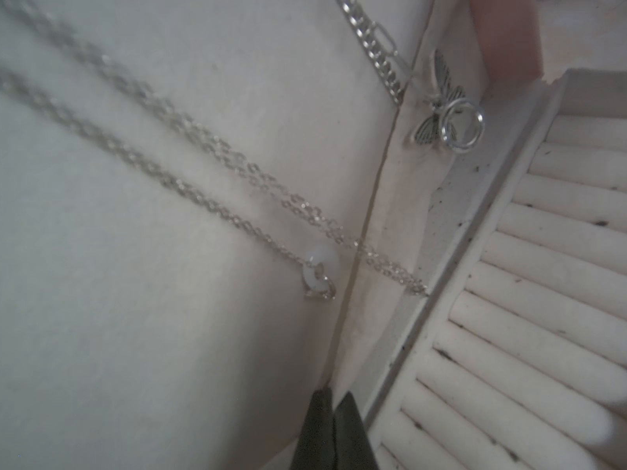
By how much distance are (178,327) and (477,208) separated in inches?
5.72

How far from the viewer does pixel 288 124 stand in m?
0.077

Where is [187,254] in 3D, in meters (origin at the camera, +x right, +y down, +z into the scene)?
(-0.031, 0.005, 0.066)

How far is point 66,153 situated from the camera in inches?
2.12

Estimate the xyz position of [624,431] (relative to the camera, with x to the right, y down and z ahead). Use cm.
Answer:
(12.0, 7.1, 9.2)

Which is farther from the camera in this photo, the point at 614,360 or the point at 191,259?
the point at 614,360

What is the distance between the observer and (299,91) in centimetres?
7.9

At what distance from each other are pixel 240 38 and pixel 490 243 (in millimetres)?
136

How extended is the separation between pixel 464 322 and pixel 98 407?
0.142m

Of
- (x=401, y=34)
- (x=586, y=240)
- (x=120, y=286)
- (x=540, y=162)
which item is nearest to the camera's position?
(x=120, y=286)

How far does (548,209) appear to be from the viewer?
0.412 feet

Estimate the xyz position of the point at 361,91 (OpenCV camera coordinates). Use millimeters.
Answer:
(16, -45, 90)

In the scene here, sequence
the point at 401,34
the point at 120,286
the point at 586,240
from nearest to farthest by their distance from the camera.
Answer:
the point at 120,286 < the point at 401,34 < the point at 586,240

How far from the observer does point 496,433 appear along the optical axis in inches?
4.15

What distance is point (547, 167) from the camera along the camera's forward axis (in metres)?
0.133

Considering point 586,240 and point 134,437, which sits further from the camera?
point 586,240

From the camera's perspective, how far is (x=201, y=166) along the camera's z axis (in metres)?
0.065

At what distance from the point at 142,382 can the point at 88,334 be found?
0.018 metres

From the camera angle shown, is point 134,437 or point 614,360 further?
point 614,360

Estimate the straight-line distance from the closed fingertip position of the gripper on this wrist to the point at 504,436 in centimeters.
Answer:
8.2

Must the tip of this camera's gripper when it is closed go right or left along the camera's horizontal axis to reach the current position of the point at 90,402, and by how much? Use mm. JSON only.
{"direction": "left", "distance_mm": 58}

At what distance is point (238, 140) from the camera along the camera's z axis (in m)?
0.069

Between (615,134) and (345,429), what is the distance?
0.177m

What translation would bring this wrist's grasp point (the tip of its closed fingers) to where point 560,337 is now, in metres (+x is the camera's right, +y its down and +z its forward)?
(0.102, -0.014, 0.014)

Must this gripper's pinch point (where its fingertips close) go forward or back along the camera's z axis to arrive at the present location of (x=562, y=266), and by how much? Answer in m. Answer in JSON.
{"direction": "forward", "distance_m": 0.021}

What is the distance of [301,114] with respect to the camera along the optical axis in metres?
0.079

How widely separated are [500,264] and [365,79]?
105 millimetres
